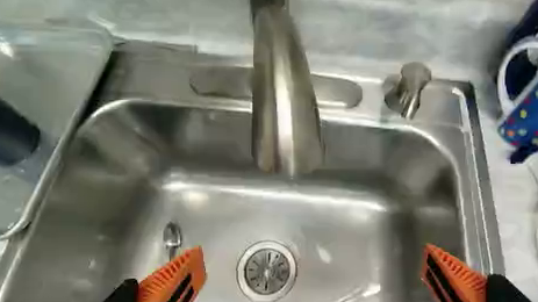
**in the image, relative to the metal faucet, is the metal knob left or right? Return JSON.**
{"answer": "right"}

**Which horizontal direction does the drain take toward the metal knob in this image, right or left? Return JSON.**
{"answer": "right"}

**Does the drain measure over 0.079 metres across? Return JSON.**
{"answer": true}

